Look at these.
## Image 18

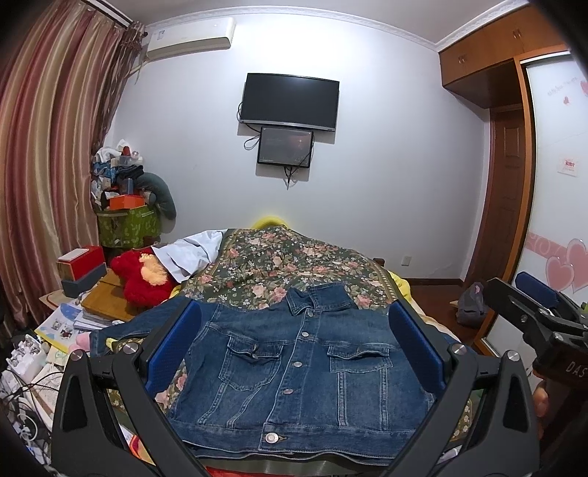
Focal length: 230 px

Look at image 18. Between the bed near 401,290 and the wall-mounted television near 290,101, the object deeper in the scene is the wall-mounted television.
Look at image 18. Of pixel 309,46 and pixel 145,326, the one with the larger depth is pixel 309,46.
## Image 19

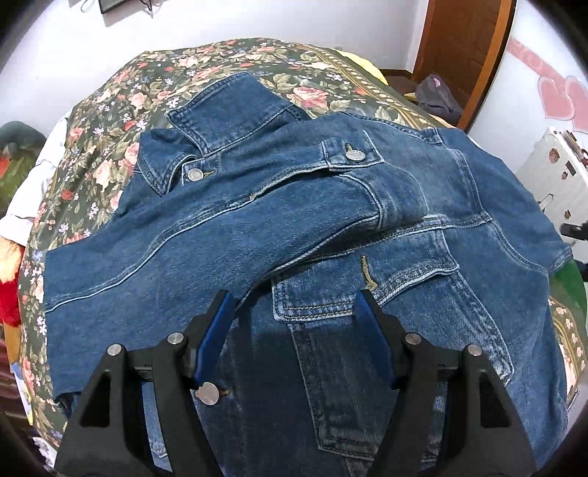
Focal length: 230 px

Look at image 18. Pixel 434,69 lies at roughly 1.4 meters from the camera.
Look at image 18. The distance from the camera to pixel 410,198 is 1.8 meters.
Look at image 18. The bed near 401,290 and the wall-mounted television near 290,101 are 1.5 meters apart.
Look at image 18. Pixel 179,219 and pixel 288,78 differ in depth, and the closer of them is pixel 288,78.
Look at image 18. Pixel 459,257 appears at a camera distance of 2.0 meters.
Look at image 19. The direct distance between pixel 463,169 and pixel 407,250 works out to 0.1 meters.
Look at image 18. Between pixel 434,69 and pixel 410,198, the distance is 1.4 meters.
